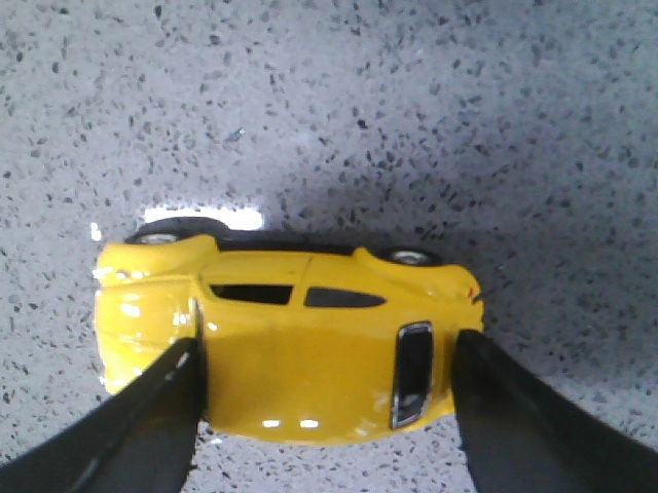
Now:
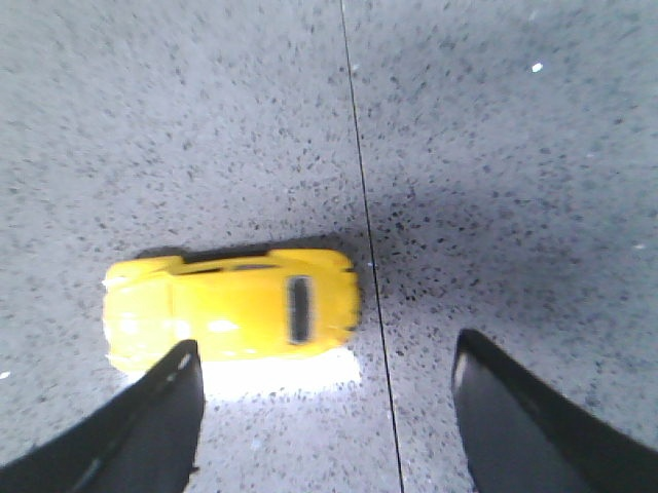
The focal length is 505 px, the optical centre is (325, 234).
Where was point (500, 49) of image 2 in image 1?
out of view
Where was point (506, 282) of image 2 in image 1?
out of view
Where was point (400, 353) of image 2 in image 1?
out of view
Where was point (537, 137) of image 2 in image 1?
out of view
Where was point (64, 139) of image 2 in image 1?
out of view
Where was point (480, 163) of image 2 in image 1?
out of view
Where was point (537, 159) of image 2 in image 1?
out of view
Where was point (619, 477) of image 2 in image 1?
on the gripper
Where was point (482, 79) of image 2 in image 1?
out of view
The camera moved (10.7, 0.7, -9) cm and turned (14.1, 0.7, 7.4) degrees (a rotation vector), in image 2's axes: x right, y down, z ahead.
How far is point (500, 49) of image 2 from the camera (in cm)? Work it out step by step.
Match in image 1: out of view, so can't triangulate
Estimated depth ≈ 21.7 cm
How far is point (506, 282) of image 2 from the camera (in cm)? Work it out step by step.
Match in image 1: out of view, so can't triangulate
Estimated depth ≈ 21.7 cm
